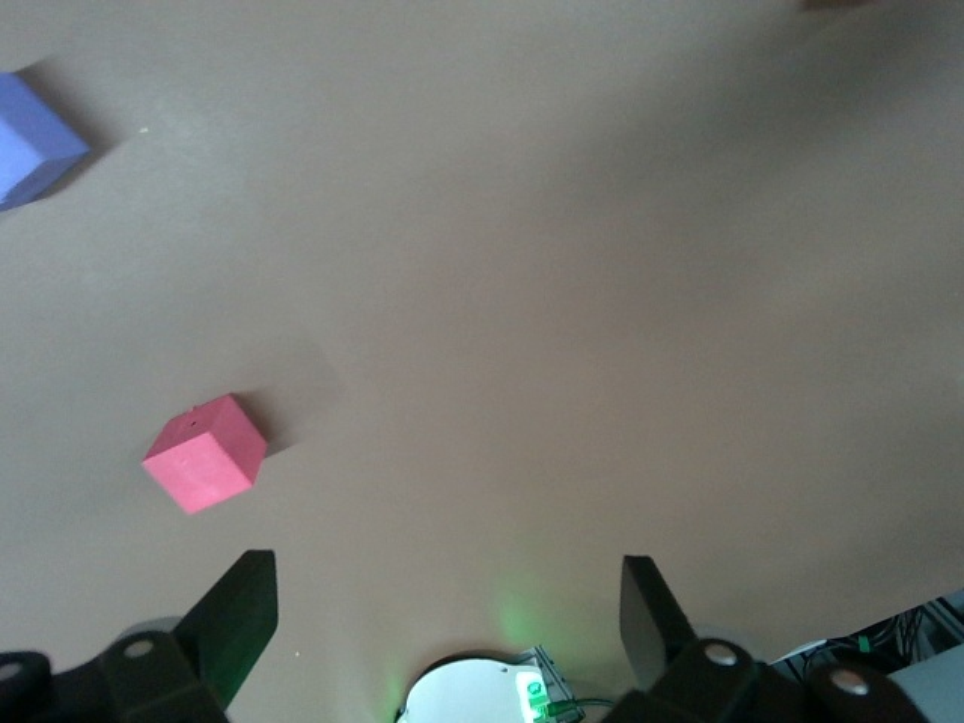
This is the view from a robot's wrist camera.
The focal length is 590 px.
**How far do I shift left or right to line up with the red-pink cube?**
Approximately 0.206 m left.

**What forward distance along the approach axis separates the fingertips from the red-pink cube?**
The red-pink cube: 0.280 m.

